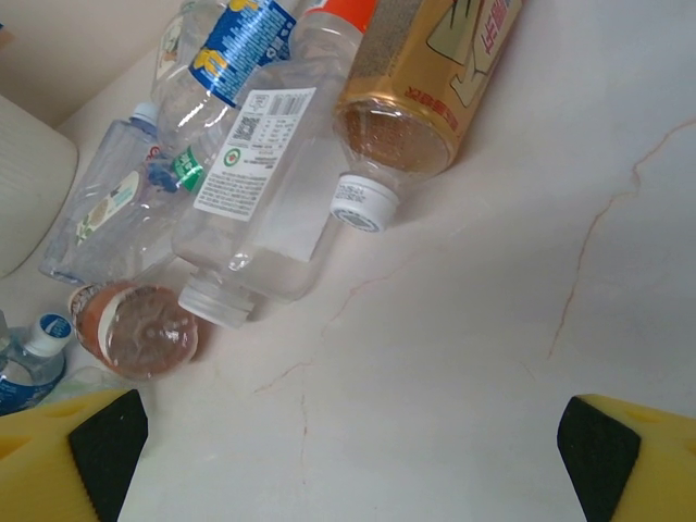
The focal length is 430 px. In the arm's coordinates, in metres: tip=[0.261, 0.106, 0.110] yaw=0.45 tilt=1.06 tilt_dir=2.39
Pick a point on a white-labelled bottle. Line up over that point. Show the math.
White-labelled bottle: at (266, 185)
Where the gripper would land: (486, 445)
Gap right in the picture ≈ -0.081 m
Gap up in the picture ≈ 0.125 m
Picture right, in the arm's axes = (cos(yaw), sin(yaw)) = (cos(0.45), sin(0.45)) = (0.900, 0.435)
Picture up, in the arm's axes = (-sin(yaw), cos(yaw)) = (-0.435, 0.900)
Move = gap right · picture right + gap up · picture up = -0.081 · (0.900, 0.435) + 0.125 · (-0.435, 0.900) = (-0.127, 0.077) m
Goal = tip + move = (0.261, 0.106) + (-0.127, 0.077) = (0.134, 0.183) m
Length of the move = √((-0.127)² + 0.077²) = 0.149 m
Already lined up (within 0.02 m)? 0.149 ≥ 0.02, so no
